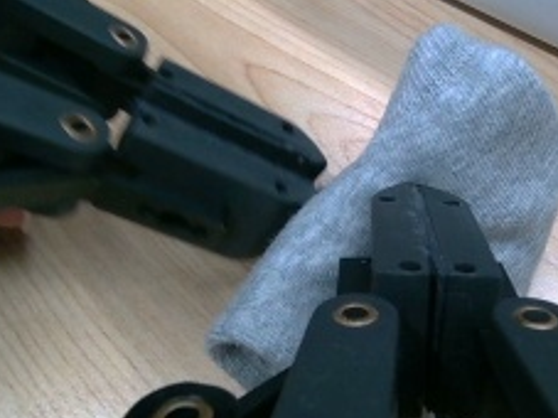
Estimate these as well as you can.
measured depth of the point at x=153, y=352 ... 0.126 metres
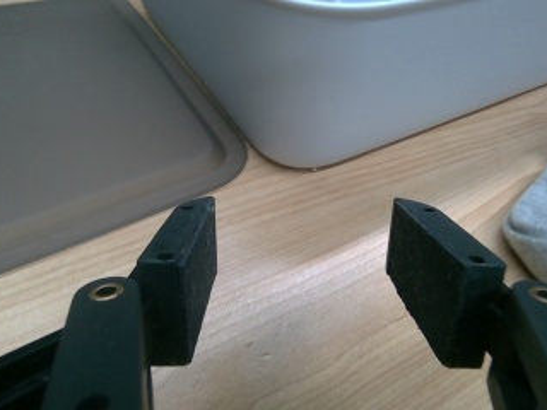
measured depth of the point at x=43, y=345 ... 0.060 metres
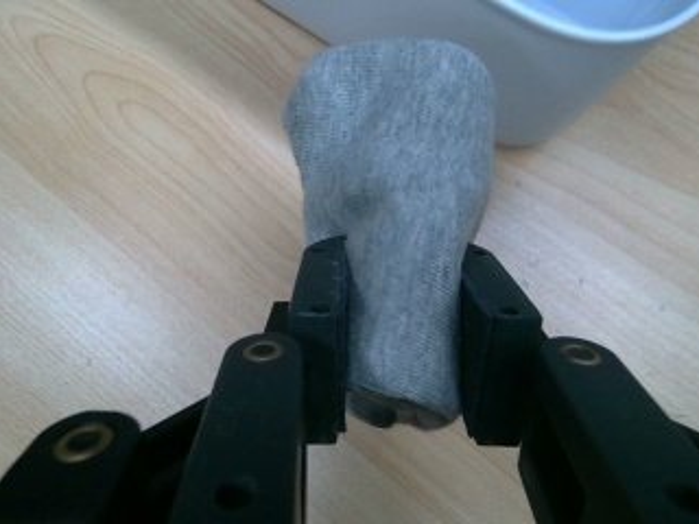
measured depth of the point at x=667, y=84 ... 0.199 metres
